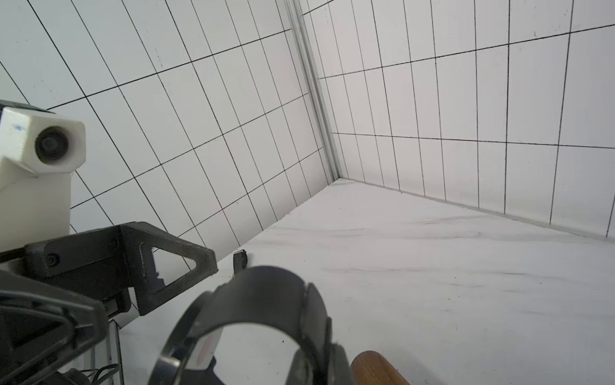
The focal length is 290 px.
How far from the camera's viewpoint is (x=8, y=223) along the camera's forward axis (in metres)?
0.169

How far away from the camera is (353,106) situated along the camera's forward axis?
0.806 m

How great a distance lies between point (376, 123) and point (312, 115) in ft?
0.769

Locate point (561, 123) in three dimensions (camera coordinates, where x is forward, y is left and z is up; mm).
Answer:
(445, -409, 103)

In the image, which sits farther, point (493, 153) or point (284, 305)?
point (493, 153)

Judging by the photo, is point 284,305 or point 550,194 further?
point 550,194

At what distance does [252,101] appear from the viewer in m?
0.803

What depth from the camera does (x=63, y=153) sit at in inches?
7.10

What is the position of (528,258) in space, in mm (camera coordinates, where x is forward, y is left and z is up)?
(472, -382, -105)

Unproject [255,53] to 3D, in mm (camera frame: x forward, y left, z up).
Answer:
(787, 139, 347)

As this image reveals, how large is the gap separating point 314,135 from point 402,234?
0.442 m

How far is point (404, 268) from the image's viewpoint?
543 mm

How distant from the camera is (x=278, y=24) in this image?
2.645 feet

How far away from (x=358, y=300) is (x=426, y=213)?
0.280 meters

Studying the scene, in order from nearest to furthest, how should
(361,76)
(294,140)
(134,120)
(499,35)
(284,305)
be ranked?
(284,305), (499,35), (134,120), (361,76), (294,140)

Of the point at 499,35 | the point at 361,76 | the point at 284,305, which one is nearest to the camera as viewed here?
the point at 284,305

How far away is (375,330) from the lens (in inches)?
17.73

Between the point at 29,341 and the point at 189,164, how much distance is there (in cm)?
63.0

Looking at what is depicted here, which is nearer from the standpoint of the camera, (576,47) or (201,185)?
(576,47)

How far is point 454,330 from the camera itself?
407mm

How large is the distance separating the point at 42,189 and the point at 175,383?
15.8 centimetres

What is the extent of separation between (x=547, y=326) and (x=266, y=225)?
2.281ft

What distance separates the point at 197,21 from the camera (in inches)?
27.41
